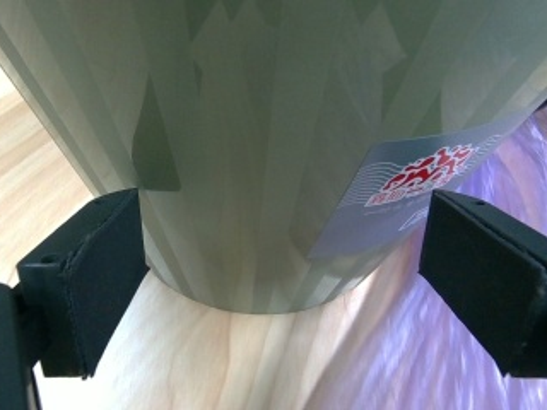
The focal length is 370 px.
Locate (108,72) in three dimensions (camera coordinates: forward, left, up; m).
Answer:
(0.073, 0.033, 0.027)

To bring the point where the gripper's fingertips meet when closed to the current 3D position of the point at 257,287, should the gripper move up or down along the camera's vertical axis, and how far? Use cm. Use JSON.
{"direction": "down", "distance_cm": 2.6}

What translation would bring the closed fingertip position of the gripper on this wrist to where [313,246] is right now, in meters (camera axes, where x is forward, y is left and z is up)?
(0.008, -0.008, -0.007)

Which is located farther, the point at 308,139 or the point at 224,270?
the point at 224,270

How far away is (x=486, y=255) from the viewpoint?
0.263ft

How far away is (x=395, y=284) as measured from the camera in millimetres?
188

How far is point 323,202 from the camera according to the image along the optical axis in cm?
10.0

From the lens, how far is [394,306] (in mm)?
181

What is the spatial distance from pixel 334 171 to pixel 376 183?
0.046 ft

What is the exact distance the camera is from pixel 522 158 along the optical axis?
0.814ft

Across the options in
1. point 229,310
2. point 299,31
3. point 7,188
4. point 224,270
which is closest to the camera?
point 299,31

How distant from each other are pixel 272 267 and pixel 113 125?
0.071m

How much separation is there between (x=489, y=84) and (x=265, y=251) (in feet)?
0.247

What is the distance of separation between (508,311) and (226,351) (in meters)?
0.118

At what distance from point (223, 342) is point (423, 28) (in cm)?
14.5

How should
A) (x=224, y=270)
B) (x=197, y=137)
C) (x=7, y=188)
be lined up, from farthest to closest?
(x=7, y=188)
(x=224, y=270)
(x=197, y=137)

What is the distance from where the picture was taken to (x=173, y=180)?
8.5 cm

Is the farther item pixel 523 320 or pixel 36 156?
pixel 36 156

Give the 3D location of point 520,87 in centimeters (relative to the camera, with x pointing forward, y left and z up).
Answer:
(8.4, -5.4, 2.6)

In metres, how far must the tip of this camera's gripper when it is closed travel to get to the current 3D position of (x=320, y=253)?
0.019

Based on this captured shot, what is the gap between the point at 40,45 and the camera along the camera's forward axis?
0.240 feet

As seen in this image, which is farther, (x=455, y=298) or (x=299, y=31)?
(x=455, y=298)

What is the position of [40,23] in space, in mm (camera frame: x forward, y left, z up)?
(68, 45, 35)

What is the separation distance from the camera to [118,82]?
0.074 m

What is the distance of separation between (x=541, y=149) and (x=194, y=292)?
0.244m

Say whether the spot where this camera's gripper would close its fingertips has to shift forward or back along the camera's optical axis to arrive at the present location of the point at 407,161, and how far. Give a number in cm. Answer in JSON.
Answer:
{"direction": "back", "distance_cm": 2.1}

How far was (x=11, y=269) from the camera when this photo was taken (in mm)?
176
